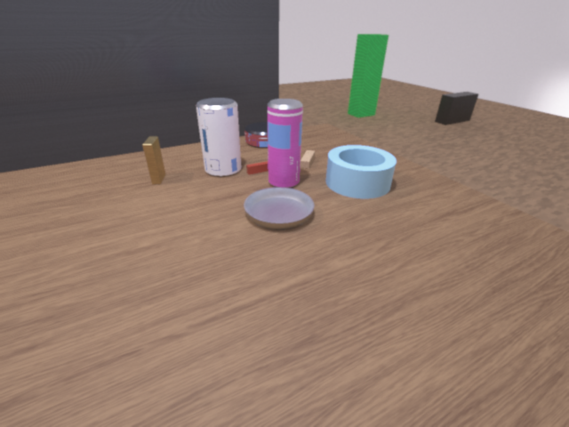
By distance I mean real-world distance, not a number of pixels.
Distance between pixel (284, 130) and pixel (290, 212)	12.1 cm
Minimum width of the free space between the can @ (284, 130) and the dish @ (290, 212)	2.2 cm
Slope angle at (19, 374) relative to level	0°
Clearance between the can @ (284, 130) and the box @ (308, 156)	4.4 cm
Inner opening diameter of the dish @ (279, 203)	9.5 cm
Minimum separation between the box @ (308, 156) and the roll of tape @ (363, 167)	4.4 cm
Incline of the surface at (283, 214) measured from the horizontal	0°
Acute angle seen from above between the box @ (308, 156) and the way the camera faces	15°
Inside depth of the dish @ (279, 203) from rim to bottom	1.4 cm
